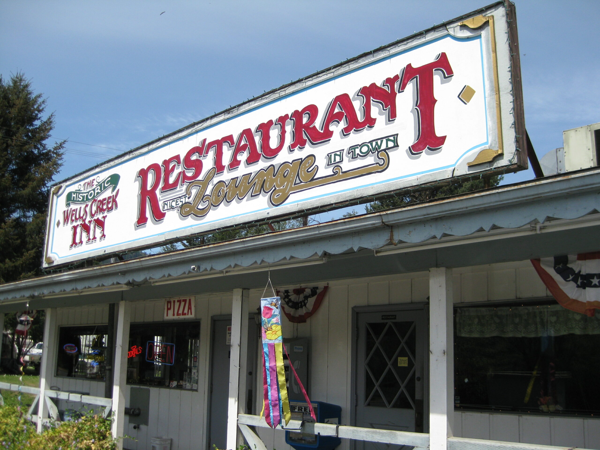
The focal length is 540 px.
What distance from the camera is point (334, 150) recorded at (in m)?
5.88

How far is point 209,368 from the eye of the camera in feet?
27.8

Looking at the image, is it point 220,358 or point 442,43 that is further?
point 220,358

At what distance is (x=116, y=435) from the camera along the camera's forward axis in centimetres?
726

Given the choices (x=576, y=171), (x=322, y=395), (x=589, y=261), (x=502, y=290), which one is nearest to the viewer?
(x=576, y=171)

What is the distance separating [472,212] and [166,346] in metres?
7.03

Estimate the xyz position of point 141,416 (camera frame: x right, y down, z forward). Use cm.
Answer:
(-279, 338, 952)

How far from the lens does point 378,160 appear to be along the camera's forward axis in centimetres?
543

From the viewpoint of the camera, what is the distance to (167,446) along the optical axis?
875 cm

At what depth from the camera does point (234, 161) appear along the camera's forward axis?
7.15 m

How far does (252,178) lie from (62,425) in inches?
171

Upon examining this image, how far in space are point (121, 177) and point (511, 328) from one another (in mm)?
6568

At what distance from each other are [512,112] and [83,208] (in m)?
7.92

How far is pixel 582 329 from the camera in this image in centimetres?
507

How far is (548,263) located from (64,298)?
25.0 ft

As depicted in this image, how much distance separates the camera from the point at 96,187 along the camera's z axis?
9688 millimetres

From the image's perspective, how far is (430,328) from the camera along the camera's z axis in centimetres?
432

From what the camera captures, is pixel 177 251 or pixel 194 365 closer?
pixel 177 251

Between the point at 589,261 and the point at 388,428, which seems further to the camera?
the point at 388,428

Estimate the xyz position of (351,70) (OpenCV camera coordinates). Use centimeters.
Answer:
(57, -173, 606)

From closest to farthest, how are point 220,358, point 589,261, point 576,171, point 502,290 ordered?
point 576,171, point 589,261, point 502,290, point 220,358

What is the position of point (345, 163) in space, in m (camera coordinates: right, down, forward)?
(0.48, -0.65, 5.73)

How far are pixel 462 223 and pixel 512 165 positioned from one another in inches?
42.6
